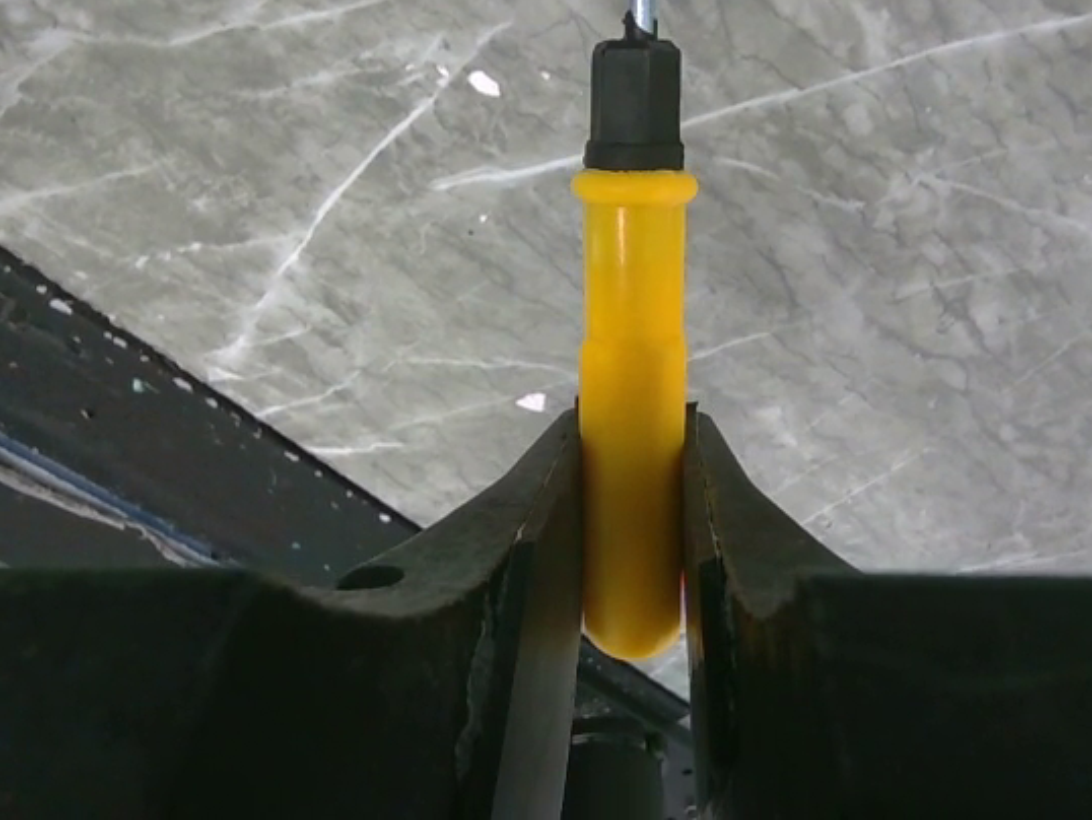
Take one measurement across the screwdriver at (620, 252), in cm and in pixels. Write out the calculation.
True size ≈ 1.5 cm
Endpoints: (585, 252), (683, 252)
Size in the image = 683 − 585 = 98 px
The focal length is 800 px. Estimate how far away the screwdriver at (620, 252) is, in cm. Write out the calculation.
Distance from the camera = focal length × true size / size in the image = 800 × 1.5 / 98 = 12.2 cm
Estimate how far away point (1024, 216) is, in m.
0.237
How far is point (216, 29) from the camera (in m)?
0.187
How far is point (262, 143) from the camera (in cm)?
20.4
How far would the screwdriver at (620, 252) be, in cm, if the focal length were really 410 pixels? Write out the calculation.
Distance from the camera = focal length × true size / size in the image = 410 × 1.5 / 98 = 6.3 cm
